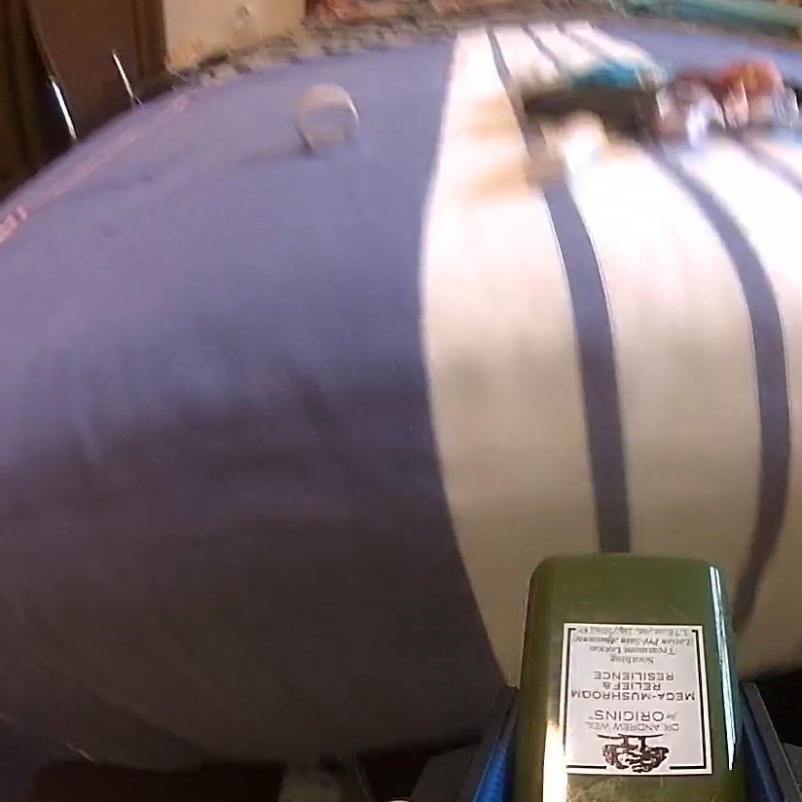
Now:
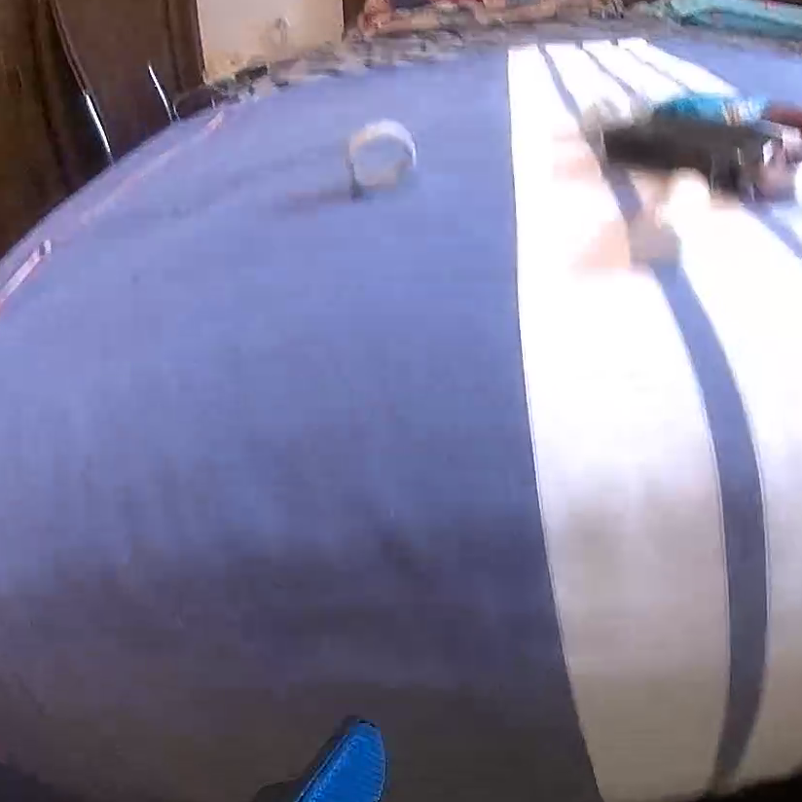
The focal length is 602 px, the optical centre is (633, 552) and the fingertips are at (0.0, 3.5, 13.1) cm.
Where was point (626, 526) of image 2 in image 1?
[497, 370]
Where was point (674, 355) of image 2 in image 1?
[548, 248]
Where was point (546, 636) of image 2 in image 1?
[429, 468]
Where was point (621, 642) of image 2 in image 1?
[494, 475]
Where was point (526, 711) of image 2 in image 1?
[417, 543]
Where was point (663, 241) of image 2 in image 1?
[553, 169]
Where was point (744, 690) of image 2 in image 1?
[611, 527]
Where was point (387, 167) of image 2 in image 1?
[331, 125]
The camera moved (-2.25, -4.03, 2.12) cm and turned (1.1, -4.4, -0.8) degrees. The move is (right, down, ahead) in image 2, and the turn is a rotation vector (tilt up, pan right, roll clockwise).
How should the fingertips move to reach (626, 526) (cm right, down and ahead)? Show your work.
Same point in image 1: (497, 370)
Lens distortion: small
Without the rotation = (497, 370) rotated by (-1.1, 4.4, 0.8) degrees = (548, 383)
Disparity in y = 383 - 526 = -143 px
Pixels from centre = 383 - 552 = -169 px
Depth = (focal length * move down - pixels from centre * move ahead) / disparity = (602 * (-4.03) - (-169) * 2.12) / (-143) = (-2426.06 - (-358.28)) / (-143) = -2067.78 / (-143) = 14.5 cm
Right of the camera = (x - centre x) * depth / focal length = (626 - 633) * 14.5 / 602 = -0.2 cm
Down from the camera = (y - centre y) * depth / focal length = (526 - 552) * 14.5 / 602 = -0.6 cm
Offset = (right, down, depth) - fingertips = (-0.2, -0.6, 14.5) - (0.0, 3.5, 13.1) = (-0.2, -4.1, 1.4) cm
Between the fingers? no
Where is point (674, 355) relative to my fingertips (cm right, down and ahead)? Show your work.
Same point in image 1: (548, 248)
Lens distortion: too large to triangulate
Estimated depth: about 14.9 cm
Right of the camera: about 1.1 cm
Down from the camera: about -5.1 cm
Offset = (right, down, depth) - fingertips = (1.1, -5.1, 14.9) - (0.0, 3.5, 13.1) = (1.1, -8.6, 1.8) cm
Between the fingers? no
